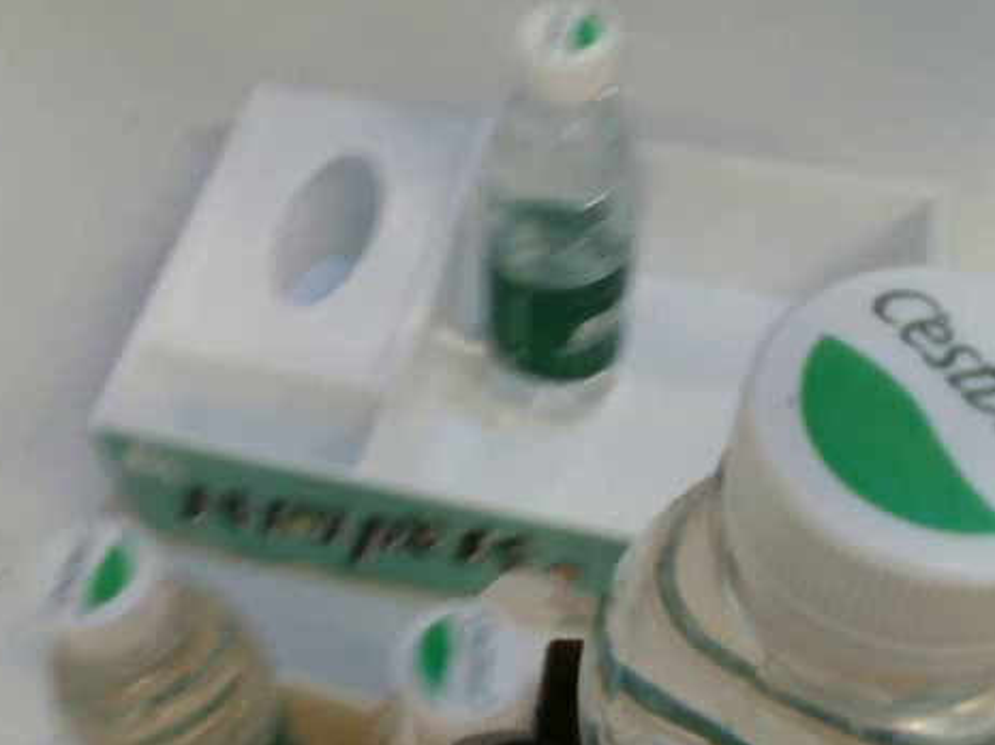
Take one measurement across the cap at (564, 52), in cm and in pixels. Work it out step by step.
True size ≈ 3.4 cm
Endpoints: (516, 52), (621, 52)
Apparent size = 621 − 516 = 105 px
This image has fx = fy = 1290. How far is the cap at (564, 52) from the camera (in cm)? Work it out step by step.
Depth = focal length × true size / apparent size = 1290 × 3.4 / 105 = 41.8 cm
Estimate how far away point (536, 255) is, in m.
0.482
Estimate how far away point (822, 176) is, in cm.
55.4
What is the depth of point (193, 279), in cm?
52.5
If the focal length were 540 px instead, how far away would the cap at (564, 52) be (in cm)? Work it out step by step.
Depth = focal length × true size / apparent size = 540 × 3.4 / 105 = 17.5 cm
